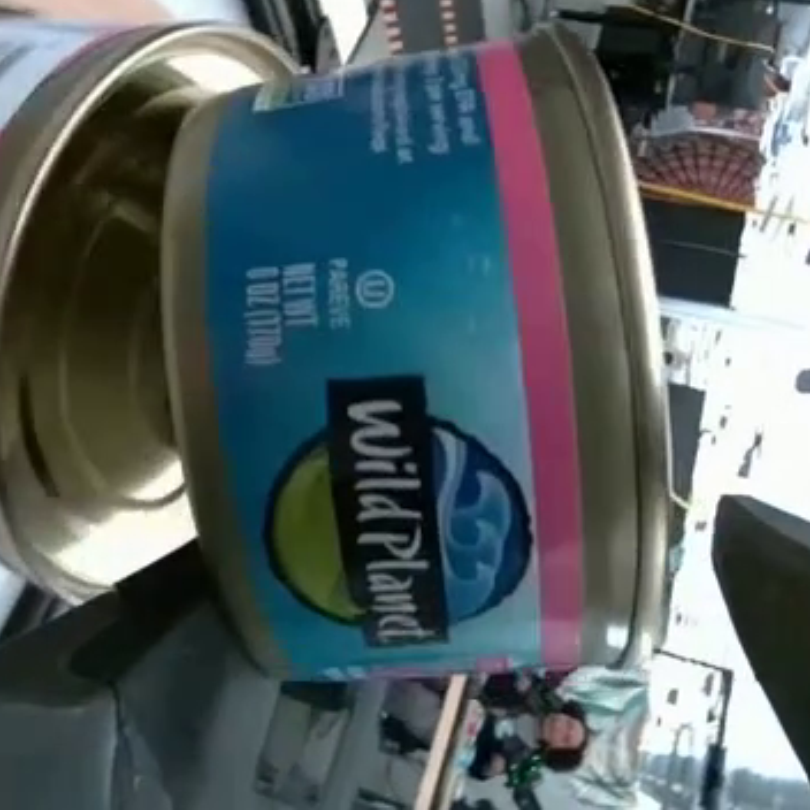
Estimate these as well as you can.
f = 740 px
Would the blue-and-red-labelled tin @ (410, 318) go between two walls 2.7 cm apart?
nope
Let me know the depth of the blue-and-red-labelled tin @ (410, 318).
That's 6.9 cm.
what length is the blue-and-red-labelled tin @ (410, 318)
I'd say 6.7 cm.
